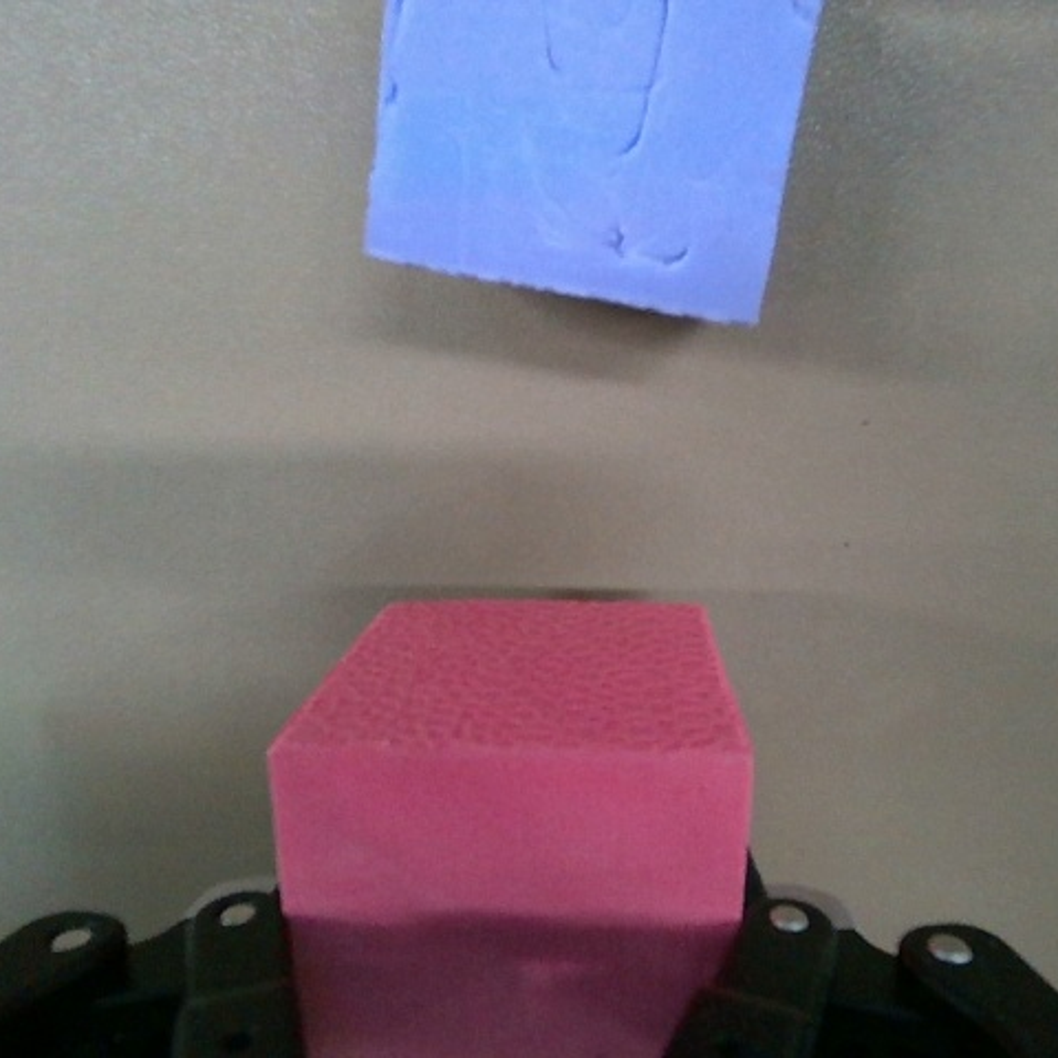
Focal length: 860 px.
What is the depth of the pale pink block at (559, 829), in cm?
10.0
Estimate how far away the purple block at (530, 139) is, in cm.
11.9
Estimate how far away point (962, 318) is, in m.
0.18
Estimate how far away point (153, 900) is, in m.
0.24
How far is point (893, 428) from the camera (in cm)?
18.4
